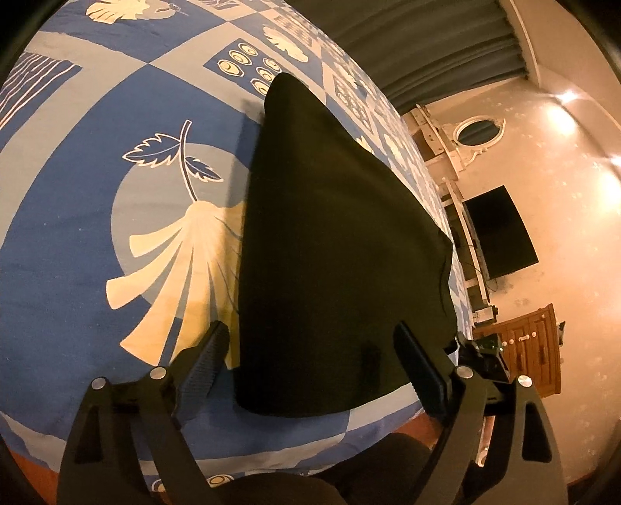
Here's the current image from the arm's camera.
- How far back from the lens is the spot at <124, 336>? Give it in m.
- 0.071 metres
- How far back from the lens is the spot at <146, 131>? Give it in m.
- 0.101 metres
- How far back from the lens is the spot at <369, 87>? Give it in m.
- 0.910 metres
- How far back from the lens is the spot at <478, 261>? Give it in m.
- 1.658 metres
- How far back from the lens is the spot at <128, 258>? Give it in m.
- 0.082 metres
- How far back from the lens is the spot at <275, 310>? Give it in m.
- 0.104 metres
